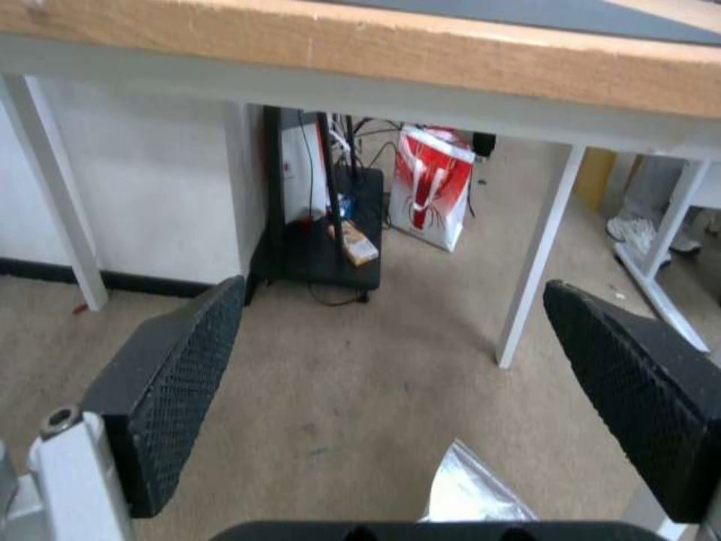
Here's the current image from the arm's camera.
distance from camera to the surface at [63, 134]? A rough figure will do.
About 91cm
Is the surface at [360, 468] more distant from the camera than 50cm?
Yep
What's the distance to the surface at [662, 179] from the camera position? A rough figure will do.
About 142cm
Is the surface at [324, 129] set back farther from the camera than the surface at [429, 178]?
Nope
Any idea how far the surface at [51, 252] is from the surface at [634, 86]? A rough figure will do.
About 141cm
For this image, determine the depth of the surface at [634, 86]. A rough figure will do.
About 18cm
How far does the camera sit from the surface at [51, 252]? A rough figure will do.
About 108cm
